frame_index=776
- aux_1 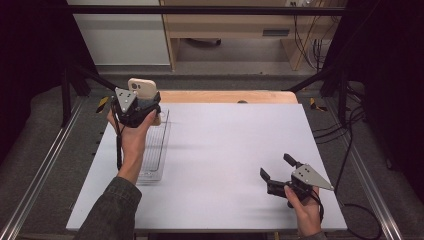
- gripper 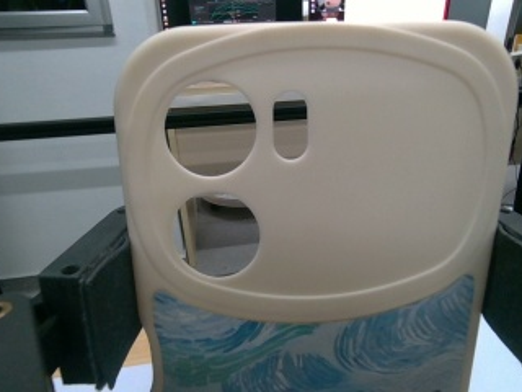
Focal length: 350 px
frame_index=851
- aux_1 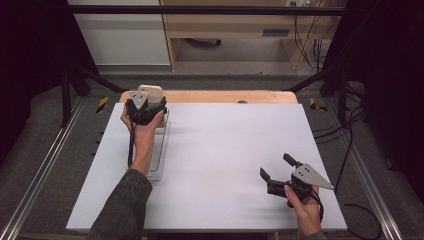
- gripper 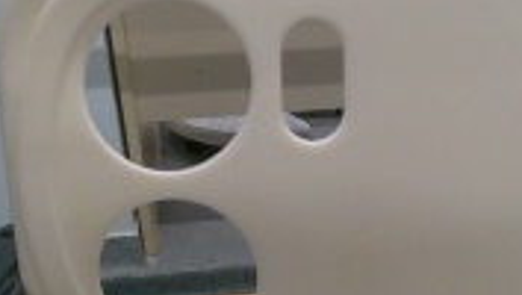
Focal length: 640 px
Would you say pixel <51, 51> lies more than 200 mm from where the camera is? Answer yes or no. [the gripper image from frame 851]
no
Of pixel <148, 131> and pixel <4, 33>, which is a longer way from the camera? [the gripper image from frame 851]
That's pixel <148, 131>.
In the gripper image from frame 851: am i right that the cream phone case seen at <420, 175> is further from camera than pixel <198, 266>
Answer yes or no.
no
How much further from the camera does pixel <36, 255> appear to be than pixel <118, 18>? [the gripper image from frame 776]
The gap is 257 mm.
